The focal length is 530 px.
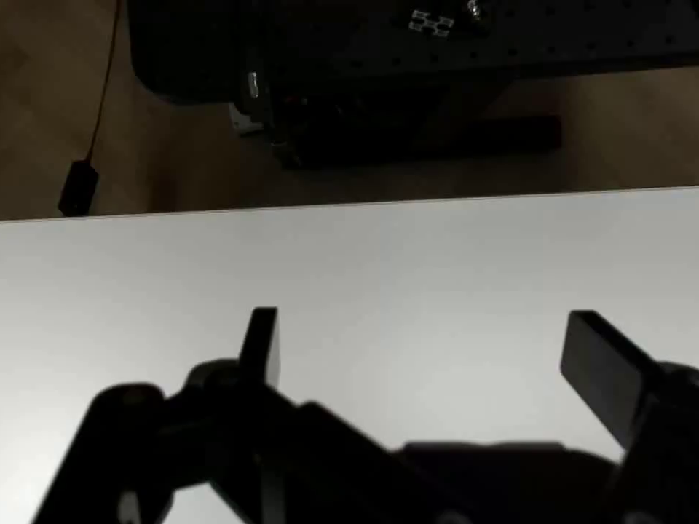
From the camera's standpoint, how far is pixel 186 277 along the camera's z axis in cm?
45.4

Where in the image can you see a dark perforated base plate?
[547,44]

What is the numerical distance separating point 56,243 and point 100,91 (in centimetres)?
107.0

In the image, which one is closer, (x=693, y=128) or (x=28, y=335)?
(x=28, y=335)

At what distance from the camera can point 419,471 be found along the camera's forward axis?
82 millimetres

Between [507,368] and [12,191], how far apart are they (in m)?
1.367

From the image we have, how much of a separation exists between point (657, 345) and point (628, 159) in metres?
1.065

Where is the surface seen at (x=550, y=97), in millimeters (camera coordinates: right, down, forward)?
(505, -416, 1375)

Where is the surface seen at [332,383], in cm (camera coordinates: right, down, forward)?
(-1.5, 10.4, 45.9)

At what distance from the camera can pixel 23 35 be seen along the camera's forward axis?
4.457ft

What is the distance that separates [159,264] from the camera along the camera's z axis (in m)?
0.453

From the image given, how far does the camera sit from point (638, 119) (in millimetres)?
1382

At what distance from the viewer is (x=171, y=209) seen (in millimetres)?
1345

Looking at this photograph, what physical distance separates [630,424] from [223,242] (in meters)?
0.372

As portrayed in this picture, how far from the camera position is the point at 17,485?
456mm

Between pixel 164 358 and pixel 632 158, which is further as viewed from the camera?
pixel 632 158

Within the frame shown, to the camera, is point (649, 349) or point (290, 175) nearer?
point (649, 349)

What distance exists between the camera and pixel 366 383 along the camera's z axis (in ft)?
1.507
